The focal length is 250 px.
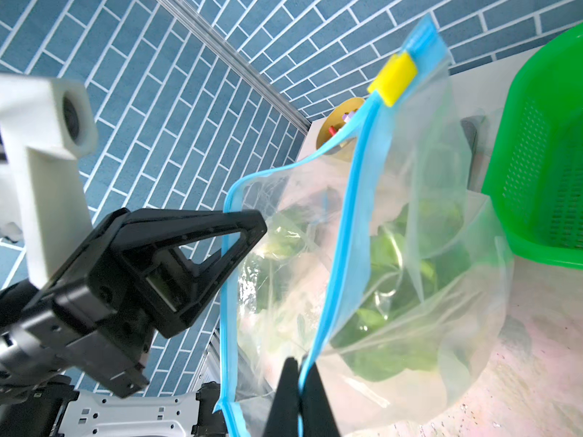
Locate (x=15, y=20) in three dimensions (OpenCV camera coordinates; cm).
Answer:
(-54.6, -36.5, 50.4)

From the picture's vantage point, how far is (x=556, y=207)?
306mm

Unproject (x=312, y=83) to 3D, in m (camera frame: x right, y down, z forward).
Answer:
(0.061, -0.363, 0.722)

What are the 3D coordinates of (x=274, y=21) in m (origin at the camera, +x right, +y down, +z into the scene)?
(-0.039, -0.429, 0.590)

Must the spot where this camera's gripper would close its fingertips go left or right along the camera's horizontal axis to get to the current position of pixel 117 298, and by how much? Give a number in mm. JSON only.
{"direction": "left", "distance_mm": 85}

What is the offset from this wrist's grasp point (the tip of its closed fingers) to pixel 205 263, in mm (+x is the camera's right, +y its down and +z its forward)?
(-58, -26, 68)

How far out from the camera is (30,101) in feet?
0.321

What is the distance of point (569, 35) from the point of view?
28.6cm

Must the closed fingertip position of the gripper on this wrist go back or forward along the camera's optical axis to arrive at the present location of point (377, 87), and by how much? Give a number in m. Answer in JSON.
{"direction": "back", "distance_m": 0.019}

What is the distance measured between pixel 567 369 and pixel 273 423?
1.189 feet

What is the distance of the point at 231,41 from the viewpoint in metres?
0.710

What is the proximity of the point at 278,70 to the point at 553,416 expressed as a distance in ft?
2.730

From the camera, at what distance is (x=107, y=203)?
24.25 inches

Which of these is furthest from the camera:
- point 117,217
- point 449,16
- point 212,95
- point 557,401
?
point 212,95

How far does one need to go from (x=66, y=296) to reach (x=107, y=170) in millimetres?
632

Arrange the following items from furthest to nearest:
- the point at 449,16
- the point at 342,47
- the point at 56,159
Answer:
1. the point at 342,47
2. the point at 449,16
3. the point at 56,159

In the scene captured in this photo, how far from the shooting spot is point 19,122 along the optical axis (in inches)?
3.92

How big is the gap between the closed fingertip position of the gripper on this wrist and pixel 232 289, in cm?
8.9

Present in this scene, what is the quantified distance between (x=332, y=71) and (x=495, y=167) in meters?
0.489

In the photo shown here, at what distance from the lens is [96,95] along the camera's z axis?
22.99 inches

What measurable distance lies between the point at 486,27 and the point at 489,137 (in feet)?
0.610

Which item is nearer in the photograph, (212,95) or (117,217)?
(117,217)

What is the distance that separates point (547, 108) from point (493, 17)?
7.93 inches

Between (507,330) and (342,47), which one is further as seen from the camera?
(342,47)

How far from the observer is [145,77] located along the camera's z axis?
0.637 m

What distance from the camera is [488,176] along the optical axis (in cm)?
29.3

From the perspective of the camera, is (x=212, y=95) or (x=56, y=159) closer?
(x=56, y=159)
